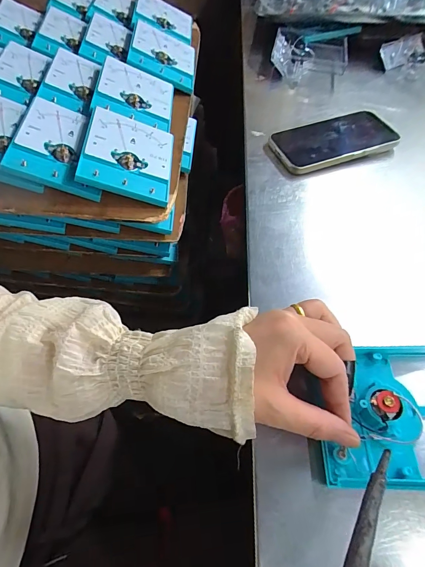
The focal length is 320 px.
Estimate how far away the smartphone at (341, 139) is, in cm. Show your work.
Edges: (275, 157), (391, 127)
Real size parallel to the image plane ≈ 15.2 cm
Size in the image = √((391 - 275)² + (157 - 127)²) = 120 px
Distance = focal length × real size / size in the image = 320 × 15.2 / 120 = 40.5 cm
